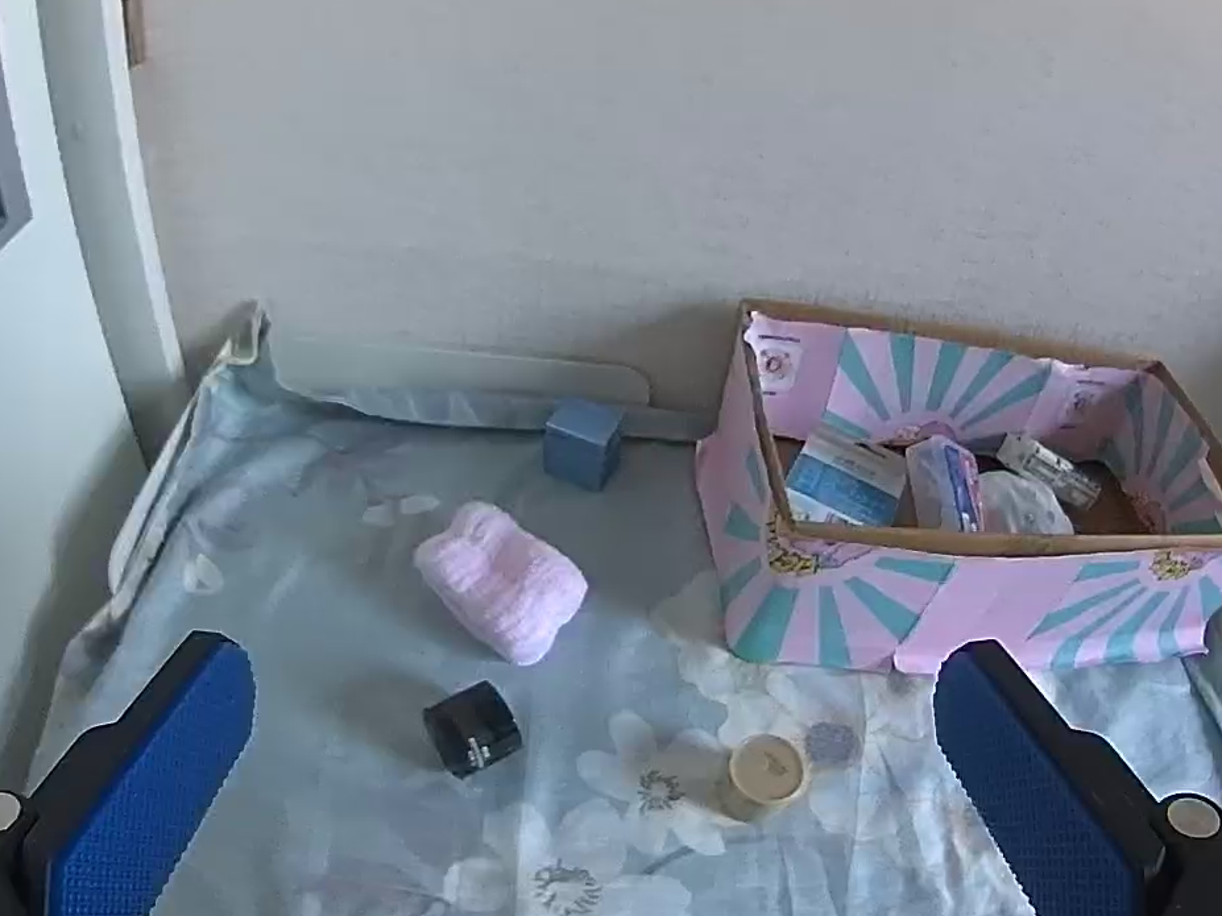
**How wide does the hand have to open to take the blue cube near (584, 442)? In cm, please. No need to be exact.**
5 centimetres

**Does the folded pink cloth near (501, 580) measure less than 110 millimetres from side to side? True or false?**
true

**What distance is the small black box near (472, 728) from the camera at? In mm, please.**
345 millimetres

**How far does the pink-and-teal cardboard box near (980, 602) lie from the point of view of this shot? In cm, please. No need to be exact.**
38 centimetres

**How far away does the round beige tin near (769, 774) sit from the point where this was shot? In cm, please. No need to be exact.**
34 centimetres

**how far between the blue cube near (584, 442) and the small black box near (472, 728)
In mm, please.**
192 millimetres

